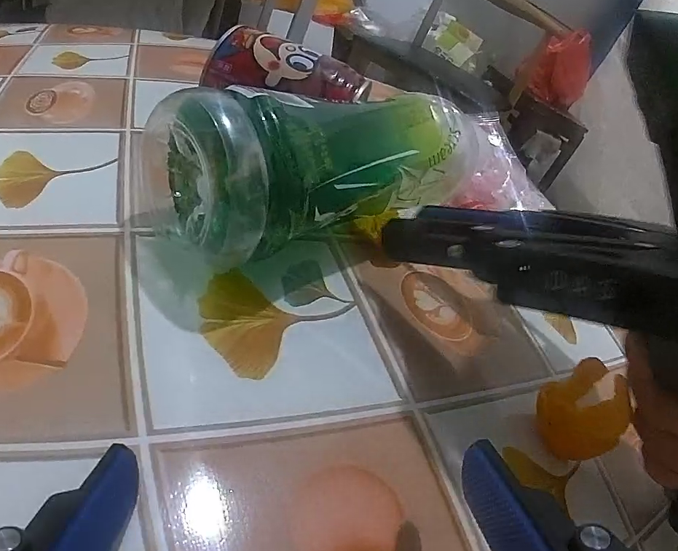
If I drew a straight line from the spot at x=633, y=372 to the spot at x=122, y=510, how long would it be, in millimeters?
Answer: approx. 182 mm
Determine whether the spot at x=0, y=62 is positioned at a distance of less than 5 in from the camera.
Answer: no
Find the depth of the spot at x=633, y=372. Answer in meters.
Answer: approx. 0.146 m
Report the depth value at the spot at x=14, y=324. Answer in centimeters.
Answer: approx. 12.3 cm
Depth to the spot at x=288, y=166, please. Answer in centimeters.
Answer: approx. 14.4 cm
